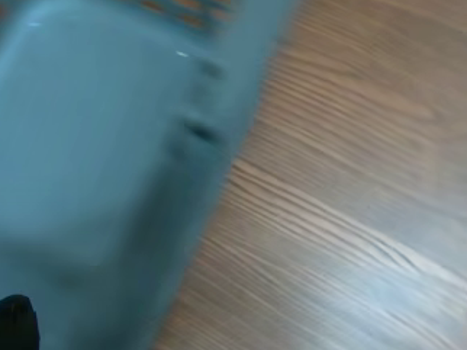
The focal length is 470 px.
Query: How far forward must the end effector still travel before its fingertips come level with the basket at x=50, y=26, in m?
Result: About 0.355 metres.
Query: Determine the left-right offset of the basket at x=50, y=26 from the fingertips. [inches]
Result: Left by 8.1 inches.
